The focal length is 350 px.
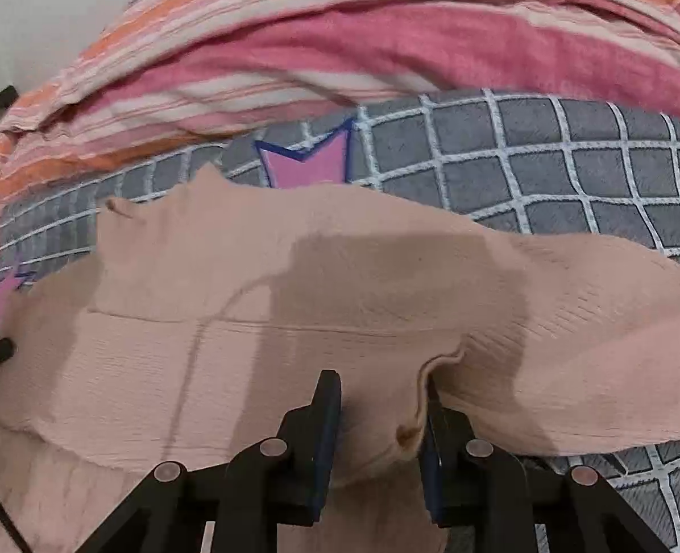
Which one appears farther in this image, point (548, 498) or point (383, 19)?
point (383, 19)

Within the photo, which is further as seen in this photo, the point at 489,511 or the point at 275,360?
the point at 275,360

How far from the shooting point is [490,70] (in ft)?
0.613

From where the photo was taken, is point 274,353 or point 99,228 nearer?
point 274,353

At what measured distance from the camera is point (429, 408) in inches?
3.66

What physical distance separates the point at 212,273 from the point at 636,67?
12.69 inches

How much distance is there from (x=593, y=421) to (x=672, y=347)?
2.01 inches

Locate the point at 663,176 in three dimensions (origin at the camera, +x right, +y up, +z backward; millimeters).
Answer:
(201, 68, -143)

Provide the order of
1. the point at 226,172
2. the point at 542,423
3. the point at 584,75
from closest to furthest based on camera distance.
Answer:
1. the point at 542,423
2. the point at 584,75
3. the point at 226,172

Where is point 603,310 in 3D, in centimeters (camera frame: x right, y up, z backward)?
(10.5, -1.2, -11.1)

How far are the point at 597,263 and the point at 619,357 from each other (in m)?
0.041

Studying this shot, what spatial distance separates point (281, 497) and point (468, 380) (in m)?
0.085

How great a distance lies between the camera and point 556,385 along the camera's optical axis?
110 millimetres

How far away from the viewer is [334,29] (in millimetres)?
202

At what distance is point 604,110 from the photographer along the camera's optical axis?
0.156 m

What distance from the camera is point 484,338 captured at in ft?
0.418

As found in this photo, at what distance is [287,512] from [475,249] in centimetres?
14.3

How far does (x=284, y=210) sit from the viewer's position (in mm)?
223

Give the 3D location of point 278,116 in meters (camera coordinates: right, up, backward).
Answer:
(-0.051, 0.128, -0.258)

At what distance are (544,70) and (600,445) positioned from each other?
0.222 meters

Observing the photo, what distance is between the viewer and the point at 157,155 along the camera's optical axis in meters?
0.293

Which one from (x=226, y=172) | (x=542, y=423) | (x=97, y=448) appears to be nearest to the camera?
(x=542, y=423)

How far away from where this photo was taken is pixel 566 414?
4.06 inches
